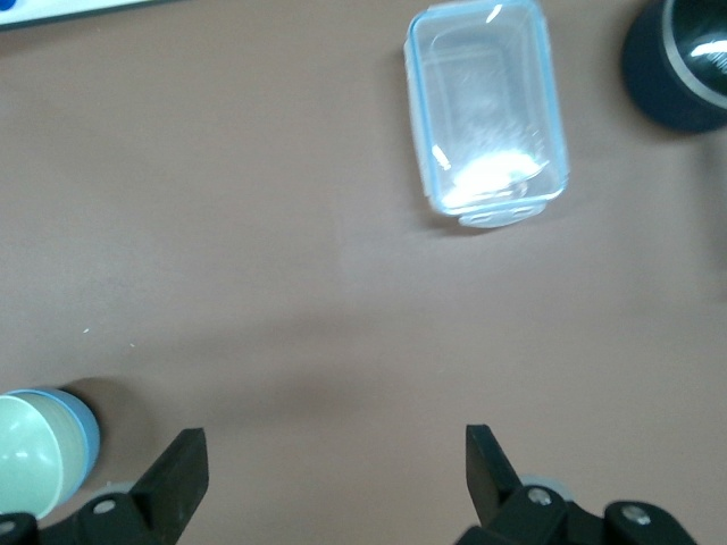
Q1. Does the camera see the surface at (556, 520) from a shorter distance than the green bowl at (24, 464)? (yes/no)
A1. yes

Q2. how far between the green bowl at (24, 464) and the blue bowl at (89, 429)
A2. around 3.0 inches

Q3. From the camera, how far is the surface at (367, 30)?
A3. around 19.4 inches

